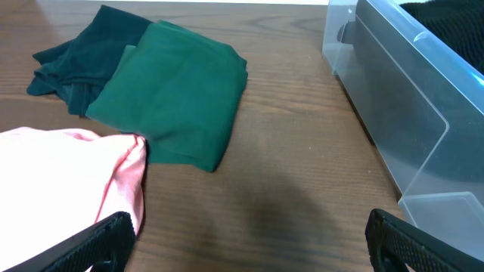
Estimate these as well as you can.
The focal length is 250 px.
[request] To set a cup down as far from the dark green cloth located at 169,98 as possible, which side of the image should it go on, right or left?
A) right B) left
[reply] A) right
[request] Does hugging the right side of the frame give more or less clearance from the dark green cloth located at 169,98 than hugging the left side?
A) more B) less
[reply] A) more
